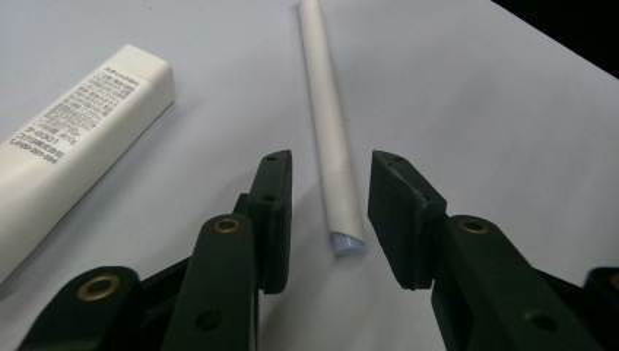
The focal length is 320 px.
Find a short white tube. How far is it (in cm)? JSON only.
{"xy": [345, 220], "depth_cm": 11.0}
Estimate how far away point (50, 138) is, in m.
0.089
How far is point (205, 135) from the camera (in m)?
0.127
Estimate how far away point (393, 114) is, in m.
0.160
